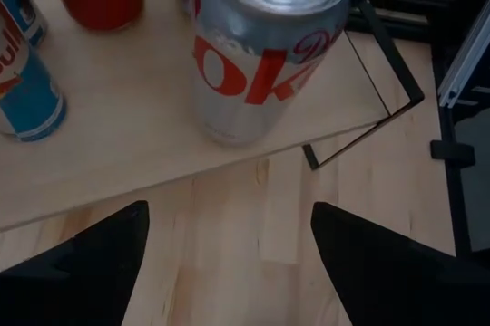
Suppose the arm on whichever side of the frame is closer handles the red can at [104, 14]. Is that the left-side arm? Answer: Yes.
In this photo, which way should my eyes move to go from the blue can at [27, 19] to the red can at [104, 14], left or right? Answer: Right.
Which side should I shove the blue can at [27, 19] from, left or right, so it slides out of the frame across the closer side edge? Answer: Right.
